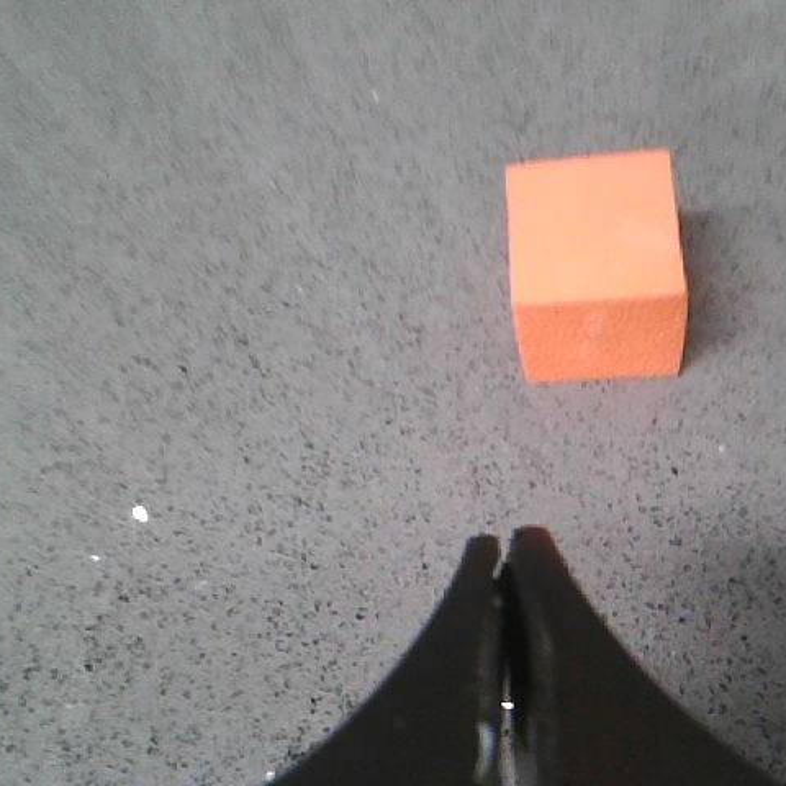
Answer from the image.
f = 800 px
| remaining stroke from the fingertips to the orange block near column 596, row 261 (centimeters) | 16.9 |
| TCP vertical move in camera frame for the orange block near column 596, row 261 | up |
| lateral correction for the orange block near column 596, row 261 | right |
